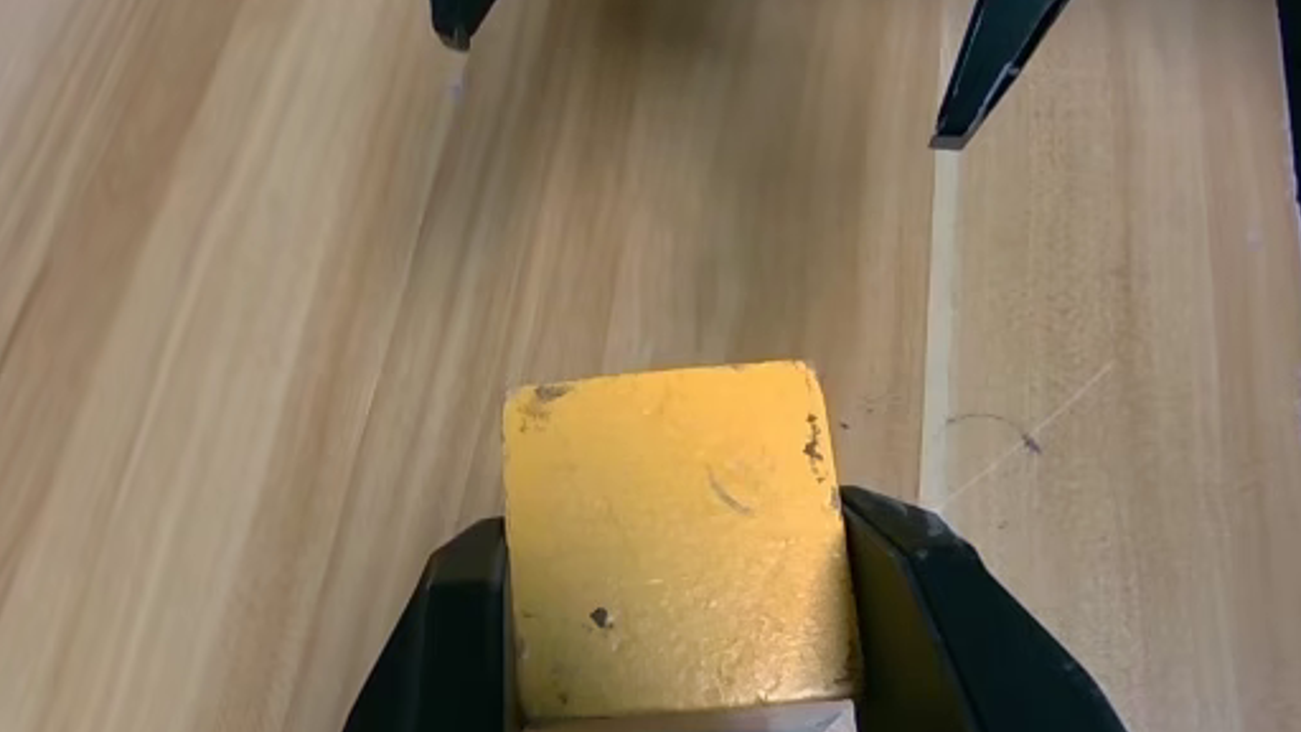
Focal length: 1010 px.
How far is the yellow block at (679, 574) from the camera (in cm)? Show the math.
Physical span ≈ 4.1 cm
Edges: (665, 369), (690, 713)
Span in pixels = √((690 − 665)² + (713 − 369)²) = 345 px
Distance from the camera = focal length × physical span / span in pixels = 1010 × 4.1 / 345 = 12.0 cm
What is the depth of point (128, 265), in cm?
27.9
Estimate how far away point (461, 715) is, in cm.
9.2
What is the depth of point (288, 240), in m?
0.277
